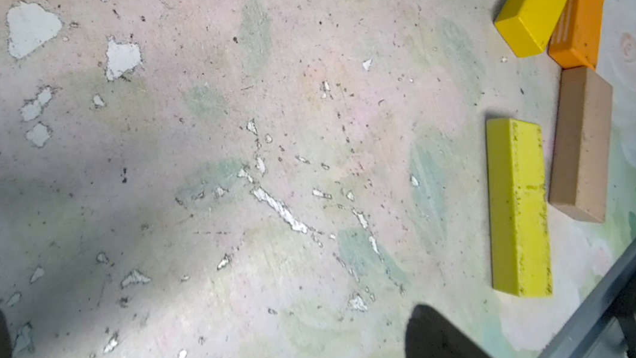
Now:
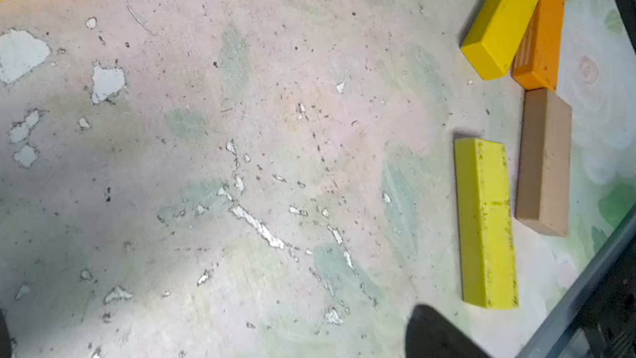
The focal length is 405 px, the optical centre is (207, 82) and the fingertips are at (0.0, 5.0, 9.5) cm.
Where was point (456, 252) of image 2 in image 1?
[487, 238]
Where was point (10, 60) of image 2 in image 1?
[20, 34]
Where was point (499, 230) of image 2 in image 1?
[534, 215]
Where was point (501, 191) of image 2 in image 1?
[536, 174]
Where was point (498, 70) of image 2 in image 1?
[534, 47]
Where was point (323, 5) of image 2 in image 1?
out of view
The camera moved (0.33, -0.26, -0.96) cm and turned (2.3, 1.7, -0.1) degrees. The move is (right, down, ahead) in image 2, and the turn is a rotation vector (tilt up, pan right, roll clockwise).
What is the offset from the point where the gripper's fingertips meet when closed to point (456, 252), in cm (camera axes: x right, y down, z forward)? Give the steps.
Same point in image 1: (487, 238)
Lens distortion: small, but non-square pixels can throw off triangulation
Estimated depth ≈ 23.7 cm
Right of the camera ≈ 14.7 cm
Down from the camera ≈ 9.3 cm
Offset = (right, down, depth) - fingertips = (14.7, 9.3, 23.7) - (0.0, 5.0, 9.5) = (14.7, 4.3, 14.2) cm
Between the fingers? no
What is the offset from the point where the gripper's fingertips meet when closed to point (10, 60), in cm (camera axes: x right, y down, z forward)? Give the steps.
Same point in image 1: (20, 34)
Lens distortion: small, but non-square pixels can throw off triangulation
Estimated depth ≈ 15.6 cm
Right of the camera = (x - centre x) · depth / focal length = (10 - 207) · 15.6 / 405 = -7.6 cm
Down from the camera = (y - centre y) · depth / focal length = (60 - 82) · 15.6 / 405 = -0.8 cm
Offset = (right, down, depth) - fingertips = (-7.6, -0.8, 15.6) - (0.0, 5.0, 9.5) = (-7.6, -5.8, 6.1) cm
Between the fingers? no
